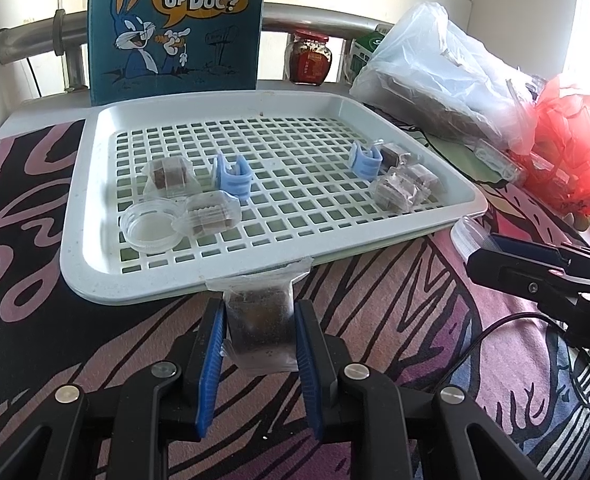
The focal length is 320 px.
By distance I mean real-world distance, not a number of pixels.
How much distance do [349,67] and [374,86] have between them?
0.17 meters

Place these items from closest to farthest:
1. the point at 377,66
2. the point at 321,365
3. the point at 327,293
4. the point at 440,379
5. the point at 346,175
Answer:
the point at 321,365, the point at 440,379, the point at 327,293, the point at 346,175, the point at 377,66

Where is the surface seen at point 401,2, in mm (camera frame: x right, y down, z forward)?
(735, -1479, 1572)

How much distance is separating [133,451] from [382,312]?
0.534 feet

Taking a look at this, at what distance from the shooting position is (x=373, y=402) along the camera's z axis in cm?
6.9

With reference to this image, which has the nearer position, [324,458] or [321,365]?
[321,365]

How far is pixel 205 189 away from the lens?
0.756 ft

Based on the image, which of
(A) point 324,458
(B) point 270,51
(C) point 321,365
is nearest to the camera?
(C) point 321,365

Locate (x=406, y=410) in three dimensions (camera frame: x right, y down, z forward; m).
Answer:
(0.029, 0.043, 0.071)

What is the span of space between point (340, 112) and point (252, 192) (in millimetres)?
217

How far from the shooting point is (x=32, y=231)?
0.18 metres

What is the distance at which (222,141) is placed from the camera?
0.29m

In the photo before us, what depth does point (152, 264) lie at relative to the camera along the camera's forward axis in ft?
0.56

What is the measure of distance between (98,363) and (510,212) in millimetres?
403

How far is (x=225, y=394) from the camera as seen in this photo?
5.30 inches

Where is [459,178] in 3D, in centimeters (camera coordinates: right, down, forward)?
(15.4, -5.4, 26.9)

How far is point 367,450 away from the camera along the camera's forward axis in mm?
55

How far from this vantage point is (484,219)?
0.957ft

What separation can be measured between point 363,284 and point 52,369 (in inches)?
7.33

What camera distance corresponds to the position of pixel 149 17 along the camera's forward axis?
0.33m

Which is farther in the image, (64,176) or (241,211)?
(64,176)

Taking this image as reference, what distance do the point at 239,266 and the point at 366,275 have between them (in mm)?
96
